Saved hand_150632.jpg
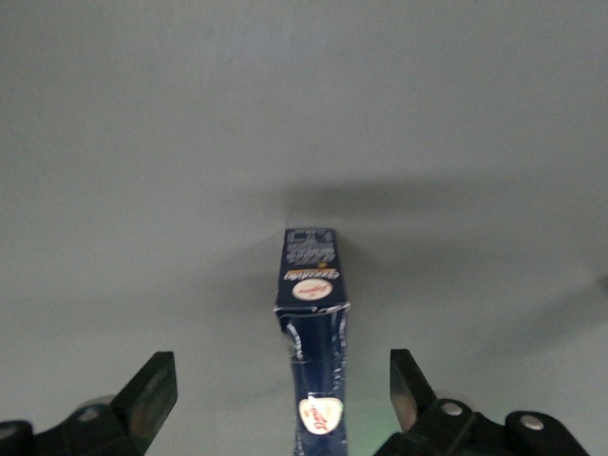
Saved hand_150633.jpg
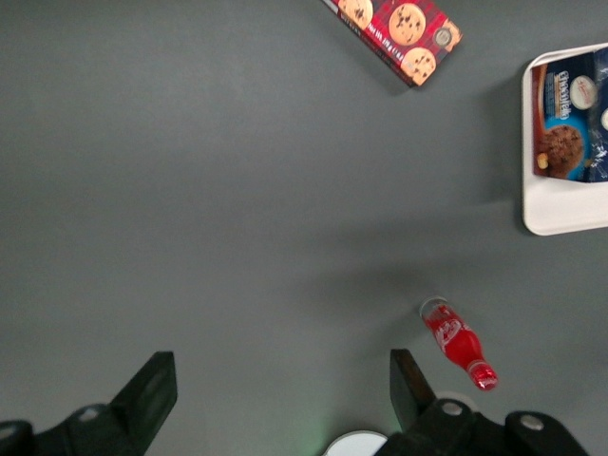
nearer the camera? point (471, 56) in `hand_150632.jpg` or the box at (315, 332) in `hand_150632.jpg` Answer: The box at (315, 332) in `hand_150632.jpg` is closer to the camera.
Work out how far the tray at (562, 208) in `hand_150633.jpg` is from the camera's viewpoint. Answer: It's about 568 millimeters away.
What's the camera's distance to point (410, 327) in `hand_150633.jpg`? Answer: The camera is 621 millimeters from point (410, 327) in `hand_150633.jpg`.
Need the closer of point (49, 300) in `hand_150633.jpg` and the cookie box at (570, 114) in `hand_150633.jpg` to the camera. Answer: The cookie box at (570, 114) in `hand_150633.jpg` is nearer the lens.
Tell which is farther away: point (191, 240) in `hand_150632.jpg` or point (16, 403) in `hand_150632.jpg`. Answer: Farther: point (16, 403) in `hand_150632.jpg`
